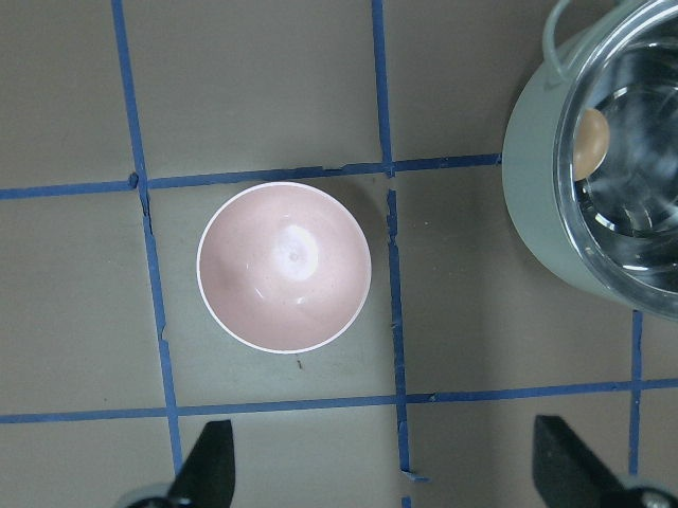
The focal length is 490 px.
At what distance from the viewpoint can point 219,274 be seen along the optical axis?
0.441m

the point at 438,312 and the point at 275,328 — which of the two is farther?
the point at 438,312

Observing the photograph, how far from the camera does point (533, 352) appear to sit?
1.614 feet

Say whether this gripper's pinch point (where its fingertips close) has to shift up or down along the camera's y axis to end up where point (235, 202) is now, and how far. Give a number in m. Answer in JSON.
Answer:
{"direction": "up", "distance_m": 0.101}

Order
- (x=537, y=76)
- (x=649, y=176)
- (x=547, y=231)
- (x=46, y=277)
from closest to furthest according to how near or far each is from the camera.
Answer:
(x=547, y=231) → (x=537, y=76) → (x=649, y=176) → (x=46, y=277)

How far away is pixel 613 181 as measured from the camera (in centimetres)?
43.2

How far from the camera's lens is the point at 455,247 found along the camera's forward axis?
18.77 inches

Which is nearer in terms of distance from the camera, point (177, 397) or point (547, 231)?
point (547, 231)

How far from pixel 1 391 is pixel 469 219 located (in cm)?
51.2

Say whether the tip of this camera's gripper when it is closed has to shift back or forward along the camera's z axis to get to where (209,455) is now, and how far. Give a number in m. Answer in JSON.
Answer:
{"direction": "back", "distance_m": 0.036}

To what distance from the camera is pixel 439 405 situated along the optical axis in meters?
0.503

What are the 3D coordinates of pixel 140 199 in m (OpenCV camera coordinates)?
(-0.197, -0.052, 0.475)

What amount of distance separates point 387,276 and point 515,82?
0.217 metres

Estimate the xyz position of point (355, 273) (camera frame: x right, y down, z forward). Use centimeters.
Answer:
(1.0, 1.8, 43.8)

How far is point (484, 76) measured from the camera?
451 mm

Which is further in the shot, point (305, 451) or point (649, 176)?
point (305, 451)

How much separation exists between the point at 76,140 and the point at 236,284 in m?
0.206

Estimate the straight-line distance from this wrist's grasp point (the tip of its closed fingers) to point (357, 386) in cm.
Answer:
35.0

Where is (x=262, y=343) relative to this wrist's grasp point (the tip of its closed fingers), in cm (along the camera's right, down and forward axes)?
(-8.3, 2.0, 26.5)

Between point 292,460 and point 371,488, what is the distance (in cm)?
8.8

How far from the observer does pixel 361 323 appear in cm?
49.1

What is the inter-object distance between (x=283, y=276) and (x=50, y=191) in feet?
0.791

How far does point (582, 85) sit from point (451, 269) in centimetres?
20.6

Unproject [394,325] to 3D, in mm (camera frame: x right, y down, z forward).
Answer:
(51, 73, 490)

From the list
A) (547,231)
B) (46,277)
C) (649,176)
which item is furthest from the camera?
(46,277)

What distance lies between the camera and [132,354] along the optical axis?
500 mm

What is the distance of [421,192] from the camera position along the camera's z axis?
46.9 cm
